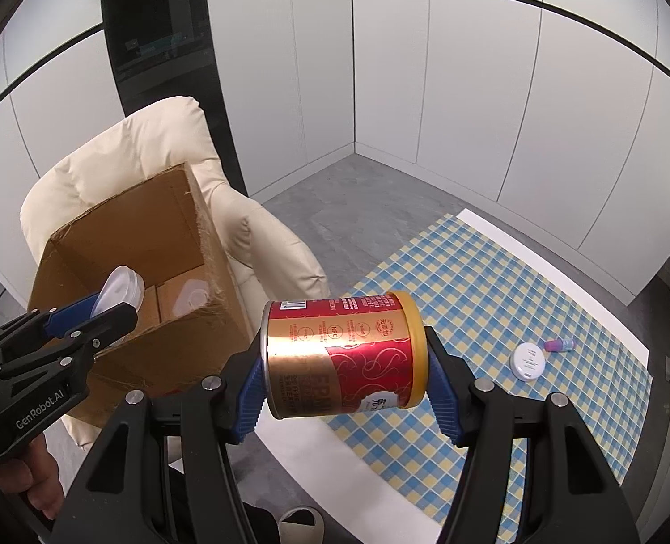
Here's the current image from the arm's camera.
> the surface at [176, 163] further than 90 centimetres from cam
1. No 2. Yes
1. No
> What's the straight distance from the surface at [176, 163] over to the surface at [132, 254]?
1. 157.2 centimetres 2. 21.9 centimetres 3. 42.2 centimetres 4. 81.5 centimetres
2. 21.9 centimetres
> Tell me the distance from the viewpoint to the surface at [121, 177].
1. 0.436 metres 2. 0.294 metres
1. 0.436 metres
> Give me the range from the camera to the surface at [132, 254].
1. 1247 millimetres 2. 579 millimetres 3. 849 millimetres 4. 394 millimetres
4. 394 millimetres
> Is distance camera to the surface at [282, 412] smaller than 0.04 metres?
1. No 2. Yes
1. No
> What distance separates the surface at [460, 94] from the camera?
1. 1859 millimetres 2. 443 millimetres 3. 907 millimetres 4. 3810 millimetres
3. 907 millimetres
